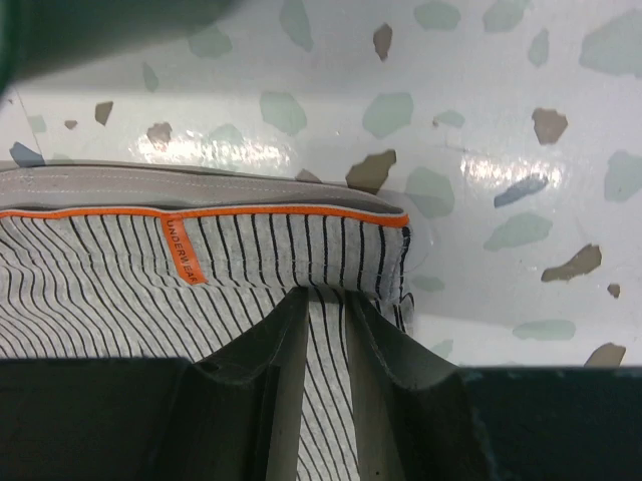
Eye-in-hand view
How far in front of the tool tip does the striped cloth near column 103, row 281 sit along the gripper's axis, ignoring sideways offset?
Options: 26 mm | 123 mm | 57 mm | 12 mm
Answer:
12 mm
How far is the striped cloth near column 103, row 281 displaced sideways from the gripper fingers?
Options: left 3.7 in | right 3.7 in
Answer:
left 3.7 in
